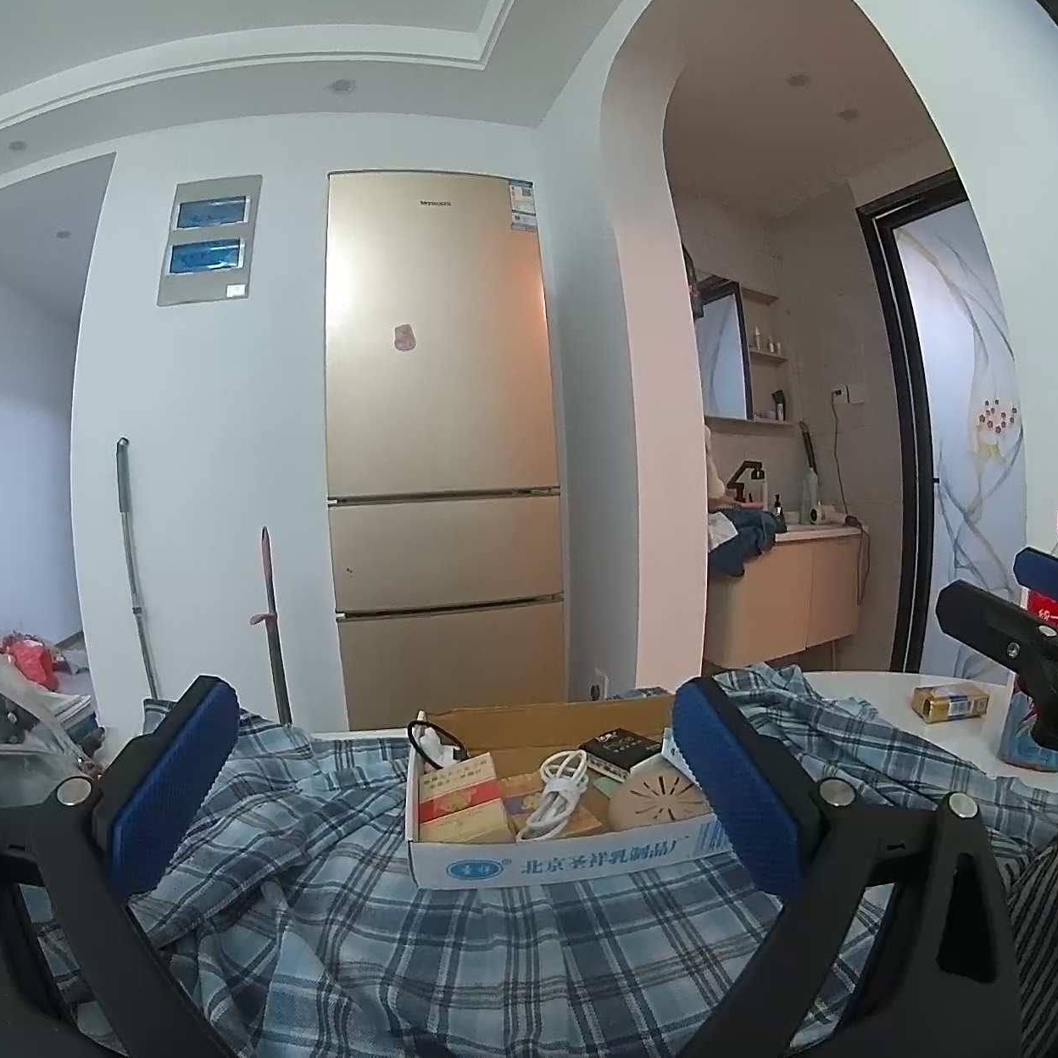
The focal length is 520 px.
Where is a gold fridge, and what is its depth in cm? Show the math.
Position in the image: (441, 424)
Edge pixels: (327, 451), (556, 444)
Apparent size = sqrt((556 - 327)**2 + (451 - 444)**2) = 229 px
Actual size ~ 52.0 cm
Depth = focal length * actual size / apparent size = 520 * 52.0 / 229 = 118.1 cm
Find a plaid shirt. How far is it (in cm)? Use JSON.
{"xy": [290, 918], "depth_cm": 20.1}
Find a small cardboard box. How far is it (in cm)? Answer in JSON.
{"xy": [521, 738], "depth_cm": 43.0}
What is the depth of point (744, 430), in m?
1.88
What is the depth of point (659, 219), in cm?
130.4
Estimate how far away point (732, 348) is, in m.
1.91
